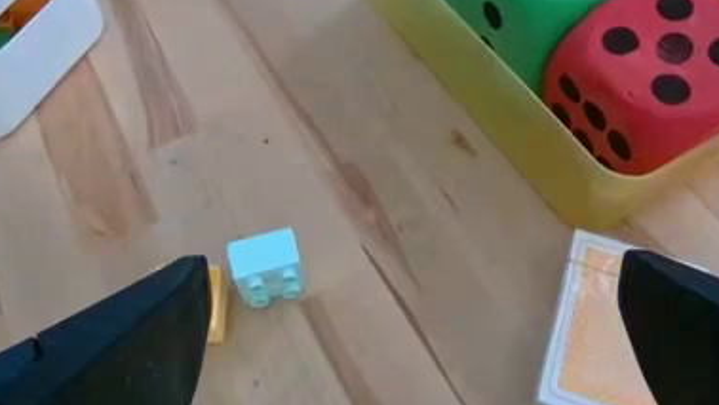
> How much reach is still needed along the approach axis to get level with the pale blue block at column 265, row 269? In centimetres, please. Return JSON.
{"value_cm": 15.7}
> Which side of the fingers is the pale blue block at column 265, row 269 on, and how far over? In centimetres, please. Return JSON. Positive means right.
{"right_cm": -5.9}
